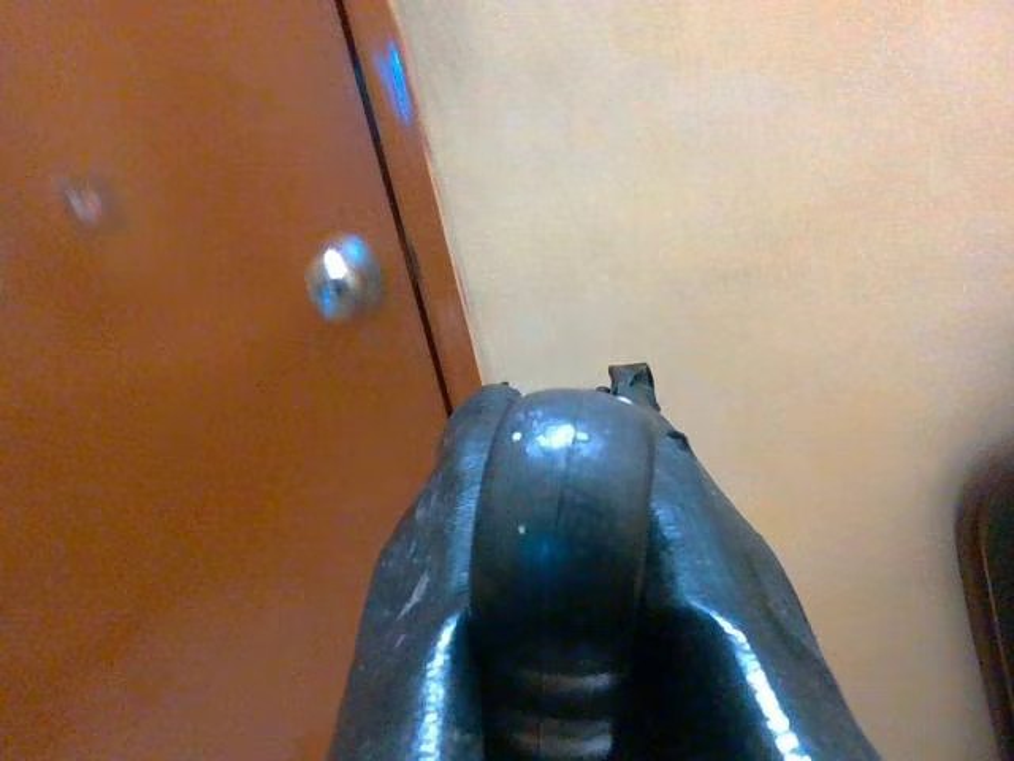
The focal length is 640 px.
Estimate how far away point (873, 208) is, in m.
0.526
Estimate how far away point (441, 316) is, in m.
0.567
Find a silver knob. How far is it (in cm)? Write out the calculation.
Pixel: (346, 276)
Edges: (330, 241), (355, 315)
Size in pixels = sqrt((355 - 330)**2 + (315 - 241)**2) = 78 px
True size ~ 6.7 cm
Depth = focal length * true size / size in pixels = 640 * 6.7 / 78 = 55.0 cm
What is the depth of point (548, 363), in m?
0.578
